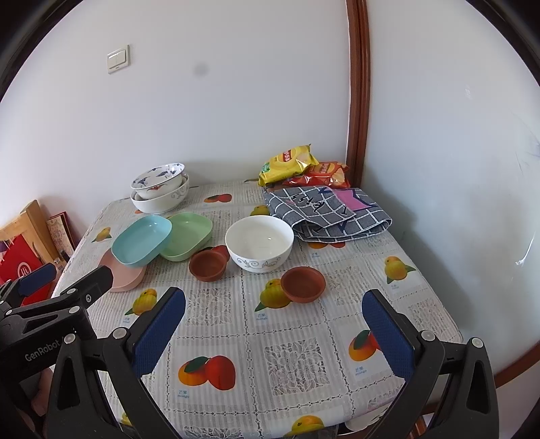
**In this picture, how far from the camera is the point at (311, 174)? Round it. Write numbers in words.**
Sixty centimetres.

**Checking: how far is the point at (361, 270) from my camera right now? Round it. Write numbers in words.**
Thirty-seven centimetres.

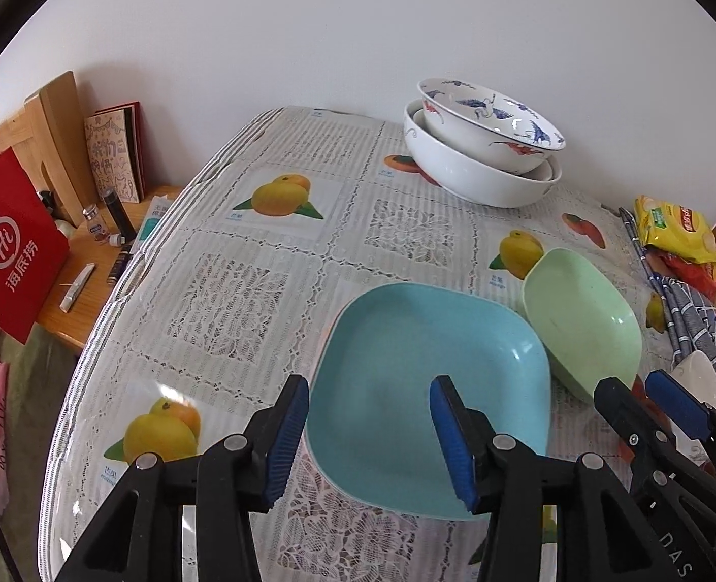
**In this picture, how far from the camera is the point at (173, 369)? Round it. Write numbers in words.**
Eighteen centimetres.

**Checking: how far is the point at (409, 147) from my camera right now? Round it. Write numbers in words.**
Thirty-one centimetres.

